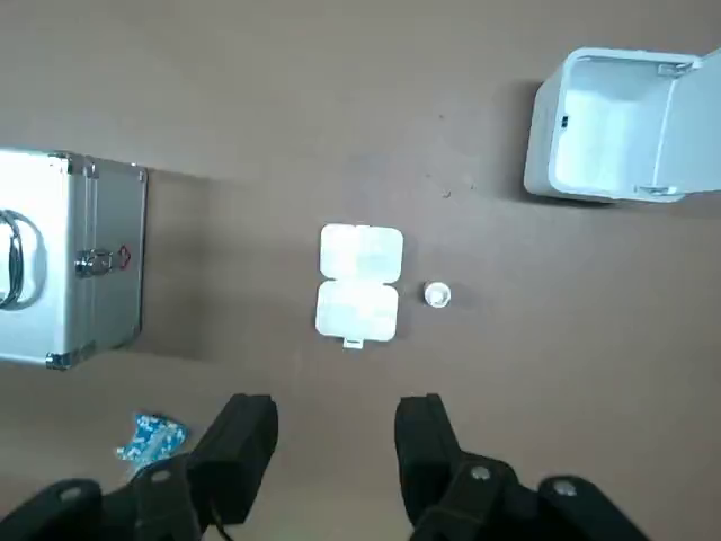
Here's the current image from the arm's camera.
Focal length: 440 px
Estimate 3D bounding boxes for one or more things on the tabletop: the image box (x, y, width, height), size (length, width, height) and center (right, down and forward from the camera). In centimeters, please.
- white plastic box: [315, 223, 88, 126]; [16.4, 11.0, 2.5]; [-0.2, 2.1, 60.2] cm

